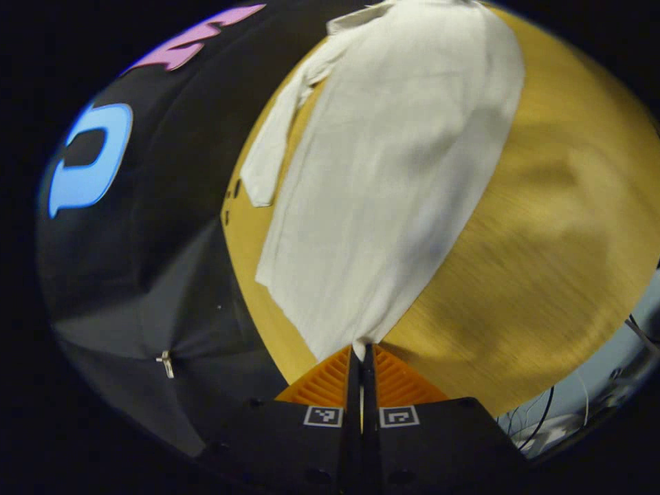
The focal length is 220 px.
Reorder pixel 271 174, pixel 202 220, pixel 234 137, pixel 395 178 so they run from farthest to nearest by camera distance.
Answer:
pixel 202 220 > pixel 234 137 > pixel 271 174 > pixel 395 178

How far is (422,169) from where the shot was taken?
0.122 meters

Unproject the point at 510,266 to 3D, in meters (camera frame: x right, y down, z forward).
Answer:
(0.086, 0.010, 0.080)

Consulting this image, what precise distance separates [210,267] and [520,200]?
738 millimetres

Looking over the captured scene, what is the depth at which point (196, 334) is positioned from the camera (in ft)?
1.771

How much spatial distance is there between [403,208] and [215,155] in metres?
0.592

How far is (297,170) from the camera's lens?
0.836 ft

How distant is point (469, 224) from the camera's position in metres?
0.099

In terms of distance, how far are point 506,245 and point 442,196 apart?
46 mm

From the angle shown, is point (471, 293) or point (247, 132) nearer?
point (471, 293)

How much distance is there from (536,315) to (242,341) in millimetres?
730

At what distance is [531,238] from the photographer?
7.1 cm

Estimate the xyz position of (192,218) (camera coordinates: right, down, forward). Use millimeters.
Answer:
(-426, -99, 573)

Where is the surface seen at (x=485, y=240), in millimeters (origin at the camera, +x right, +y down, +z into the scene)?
(78, -5, 92)

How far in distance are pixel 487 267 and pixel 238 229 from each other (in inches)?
18.75

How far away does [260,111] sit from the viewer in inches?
19.50

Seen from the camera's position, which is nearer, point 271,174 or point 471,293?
point 471,293

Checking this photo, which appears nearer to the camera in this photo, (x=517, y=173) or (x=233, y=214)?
(x=517, y=173)

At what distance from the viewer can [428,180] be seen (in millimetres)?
117

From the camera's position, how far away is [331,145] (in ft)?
0.681

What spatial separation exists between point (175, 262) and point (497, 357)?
74.6cm

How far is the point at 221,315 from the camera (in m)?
0.615

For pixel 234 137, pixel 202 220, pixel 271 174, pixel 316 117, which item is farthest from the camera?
pixel 202 220
